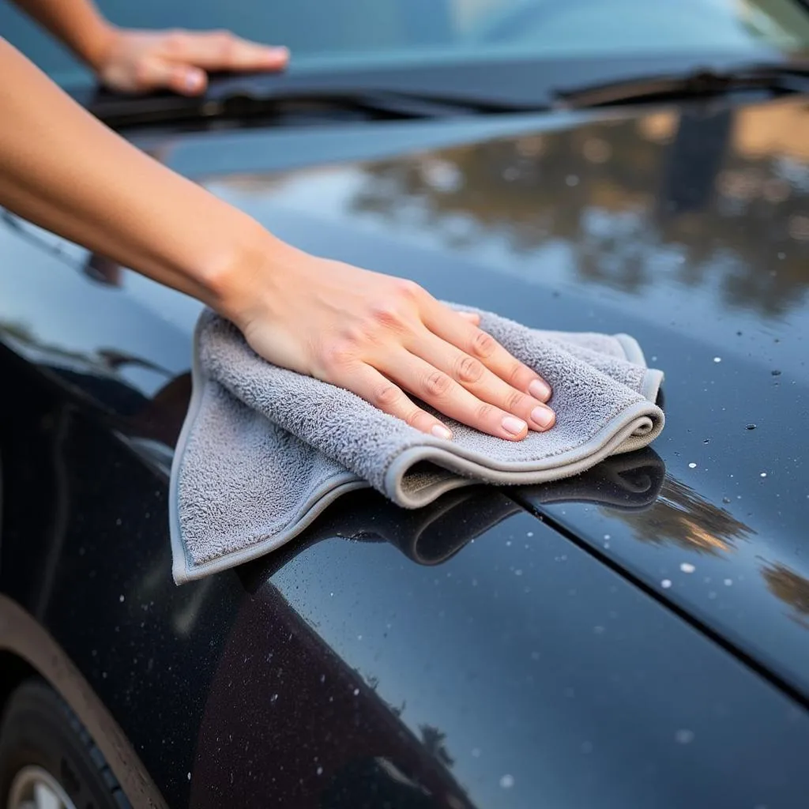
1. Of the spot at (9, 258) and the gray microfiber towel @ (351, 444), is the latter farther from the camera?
no
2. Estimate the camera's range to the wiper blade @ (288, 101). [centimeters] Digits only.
146.7
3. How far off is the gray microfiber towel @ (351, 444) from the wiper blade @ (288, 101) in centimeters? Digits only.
68.4
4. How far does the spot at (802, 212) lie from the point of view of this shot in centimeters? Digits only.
118.8
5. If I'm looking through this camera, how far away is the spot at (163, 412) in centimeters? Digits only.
103.2
